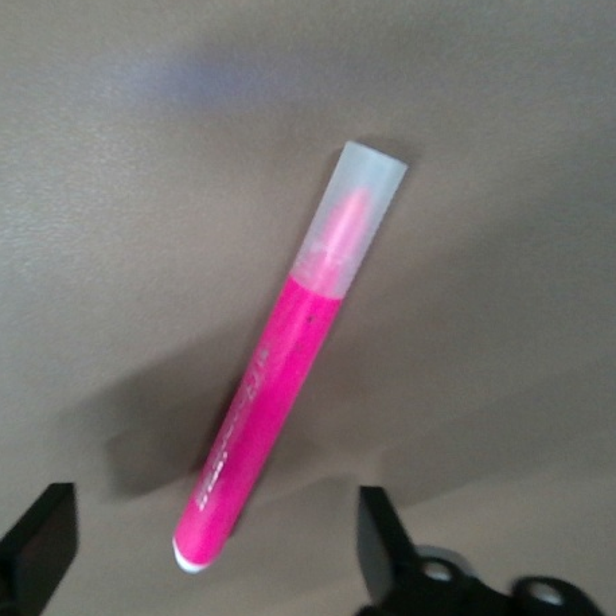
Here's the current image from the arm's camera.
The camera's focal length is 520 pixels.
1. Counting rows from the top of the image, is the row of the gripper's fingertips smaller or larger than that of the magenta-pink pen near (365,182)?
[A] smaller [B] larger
[B]
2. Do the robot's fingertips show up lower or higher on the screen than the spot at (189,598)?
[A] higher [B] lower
[A]
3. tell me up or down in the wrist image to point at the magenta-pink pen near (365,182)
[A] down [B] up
[B]
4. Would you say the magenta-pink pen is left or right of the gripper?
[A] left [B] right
[B]
